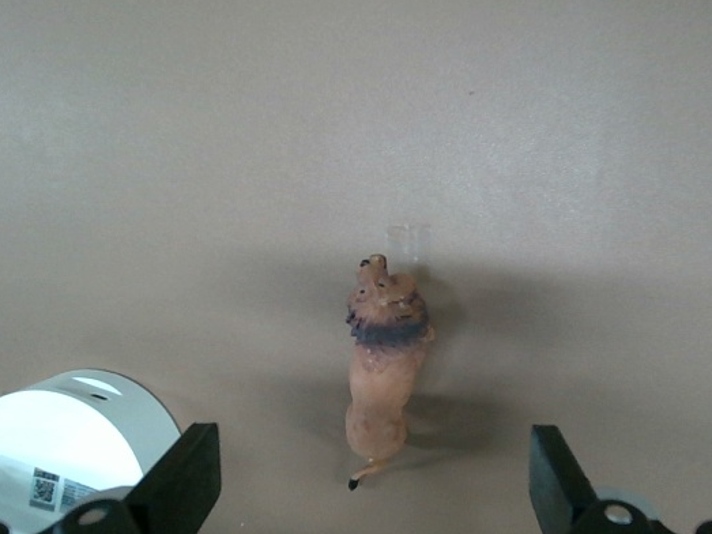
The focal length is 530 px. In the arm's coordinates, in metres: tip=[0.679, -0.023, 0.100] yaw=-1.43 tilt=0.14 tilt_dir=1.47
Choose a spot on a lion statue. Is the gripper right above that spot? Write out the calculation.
Lion statue: pixel (381, 372)
Where the gripper would land: (404, 379)
Gap right in the image ≈ -0.009 m
Gap up in the image ≈ 0.003 m
Image right, in the arm's axes = (cos(yaw), sin(yaw)) = (cos(-1.43), sin(-1.43)) = (0.140, -0.990)
Image up, in the arm's axes = (-sin(yaw), cos(yaw)) = (0.990, 0.140)
Move = gap right × image right + gap up × image up = -0.009 × (0.140, -0.990) + 0.003 × (0.990, 0.140) = (0.002, 0.009) m
New position = tip + move = (0.679, -0.023) + (0.002, 0.009) = (0.681, -0.014) m
Distance to move = √(0.002² + 0.009²) = 0.009 m
Lined up (within 0.02 m)? 0.009 < 0.02, so yes
